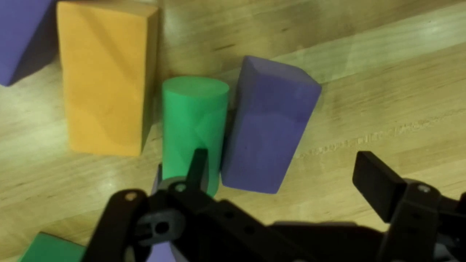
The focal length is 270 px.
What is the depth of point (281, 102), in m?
0.14
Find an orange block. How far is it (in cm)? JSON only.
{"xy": [103, 80], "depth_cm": 12.6}
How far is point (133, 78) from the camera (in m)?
0.13
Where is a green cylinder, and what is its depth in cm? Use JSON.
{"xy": [193, 120], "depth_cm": 14.0}
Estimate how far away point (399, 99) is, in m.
0.19
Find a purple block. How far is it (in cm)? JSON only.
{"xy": [269, 127], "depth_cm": 14.2}
